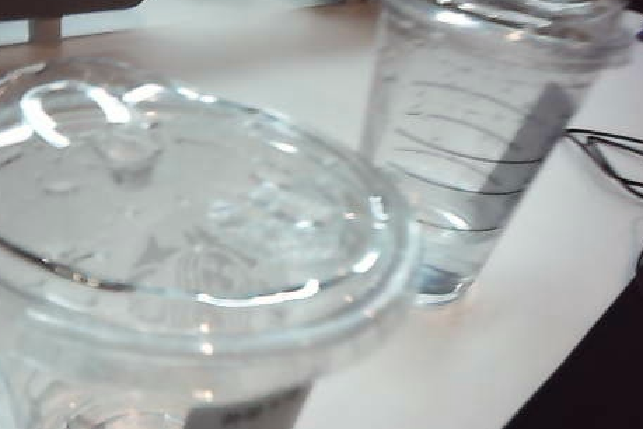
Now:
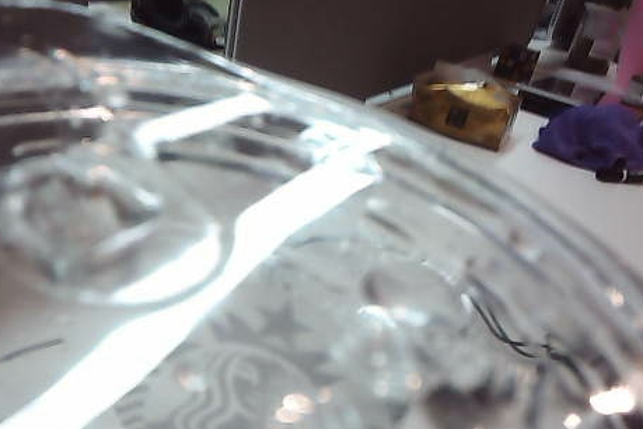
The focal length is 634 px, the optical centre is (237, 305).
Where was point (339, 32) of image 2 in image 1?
out of view
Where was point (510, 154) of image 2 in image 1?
hidden
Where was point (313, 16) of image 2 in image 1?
out of view
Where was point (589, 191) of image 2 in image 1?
out of view
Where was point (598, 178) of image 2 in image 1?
out of view
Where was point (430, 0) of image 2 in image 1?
out of view
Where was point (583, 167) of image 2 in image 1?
out of view
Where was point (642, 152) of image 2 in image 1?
out of view
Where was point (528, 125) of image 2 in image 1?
[630, 25]
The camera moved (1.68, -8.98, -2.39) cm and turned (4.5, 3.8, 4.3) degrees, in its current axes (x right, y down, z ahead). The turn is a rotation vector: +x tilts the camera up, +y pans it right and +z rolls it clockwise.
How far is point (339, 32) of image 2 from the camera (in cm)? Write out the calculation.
Same point in image 1: out of view, so can't triangulate
Estimated depth ≈ 78.8 cm
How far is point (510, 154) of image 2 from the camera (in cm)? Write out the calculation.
Same point in image 1: hidden, so can't triangulate
Estimated depth ≈ 90.5 cm
